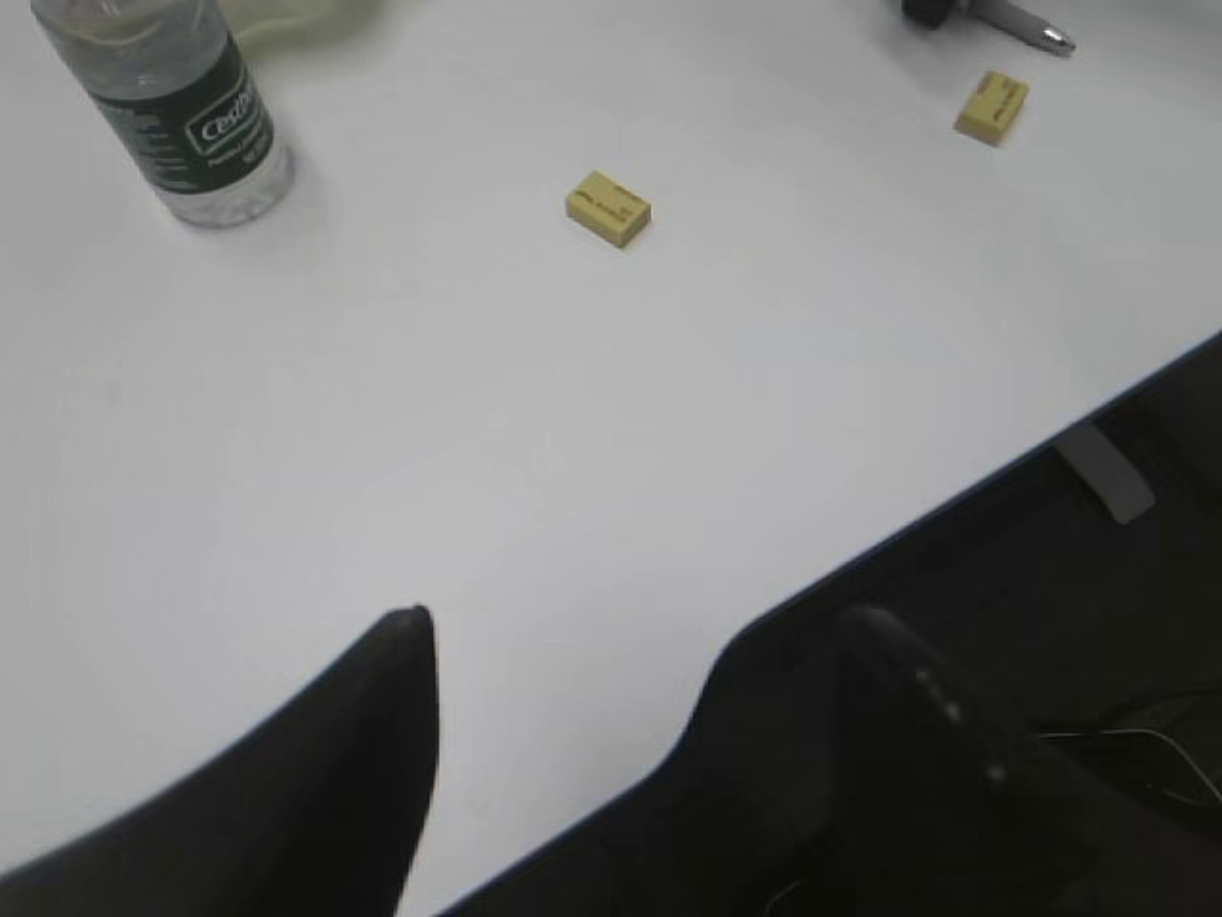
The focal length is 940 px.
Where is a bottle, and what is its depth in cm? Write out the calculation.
Pixel: (159, 65)
Endpoints: (113, 127), (237, 52)
Size in pixels = √((237 − 113)² + (127 − 52)²) = 145 px
Physical size ≈ 5.5 cm
Distance = focal length × physical size ÷ size in pixels = 940 × 5.5 ÷ 145 = 35.7 cm
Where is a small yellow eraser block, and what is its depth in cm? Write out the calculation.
Pixel: (600, 205)
Endpoints: (576, 189), (640, 229)
Size in pixels = √((640 − 576)² + (229 − 189)²) = 75 px
Physical size ≈ 3.3 cm
Distance = focal length × physical size ÷ size in pixels = 940 × 3.3 ÷ 75 = 41.4 cm
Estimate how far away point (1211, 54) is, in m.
0.452
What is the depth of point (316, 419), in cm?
36.7
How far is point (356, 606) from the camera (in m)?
0.332
